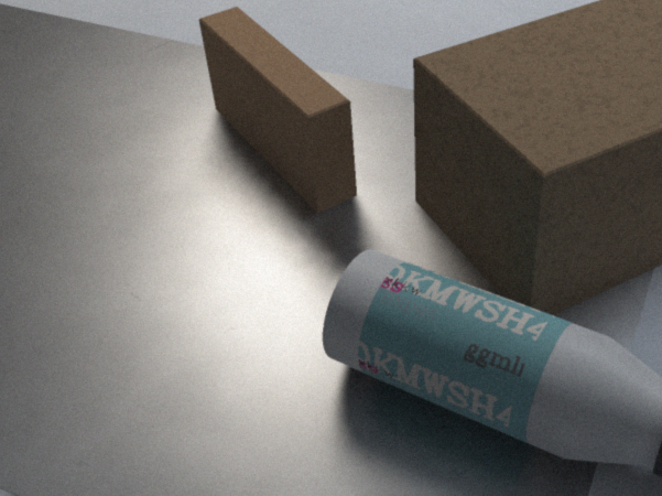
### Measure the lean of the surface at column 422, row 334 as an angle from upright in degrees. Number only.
49

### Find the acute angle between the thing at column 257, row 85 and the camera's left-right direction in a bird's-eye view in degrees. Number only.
58

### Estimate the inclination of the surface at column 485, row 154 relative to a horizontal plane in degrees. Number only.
90

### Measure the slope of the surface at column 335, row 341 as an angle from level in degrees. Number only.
81

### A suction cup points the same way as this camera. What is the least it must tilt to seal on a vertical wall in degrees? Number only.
43

